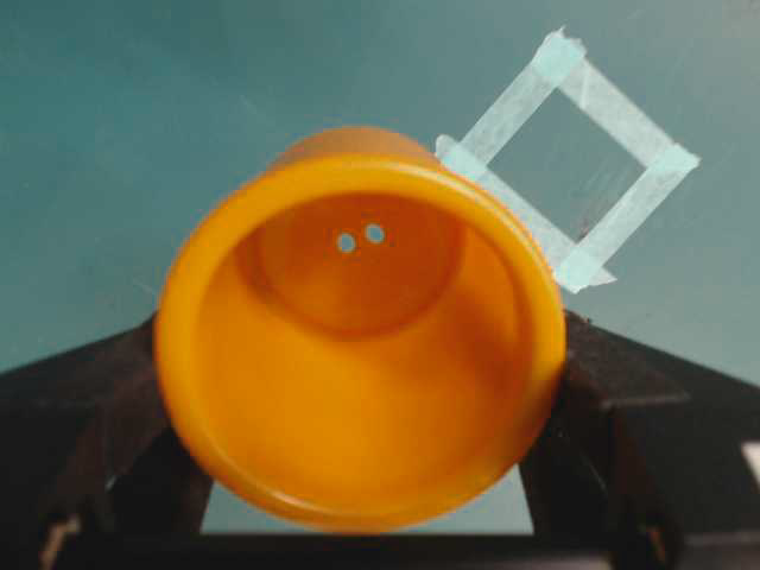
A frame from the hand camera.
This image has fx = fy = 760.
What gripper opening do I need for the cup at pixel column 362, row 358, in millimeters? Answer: Maybe 59 millimeters.
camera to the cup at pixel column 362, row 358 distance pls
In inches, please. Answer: Around 6.2 inches.
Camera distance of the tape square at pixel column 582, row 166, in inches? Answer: Close to 9.8 inches.
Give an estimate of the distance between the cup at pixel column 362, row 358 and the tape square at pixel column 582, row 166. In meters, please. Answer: Roughly 0.129 meters in a straight line.
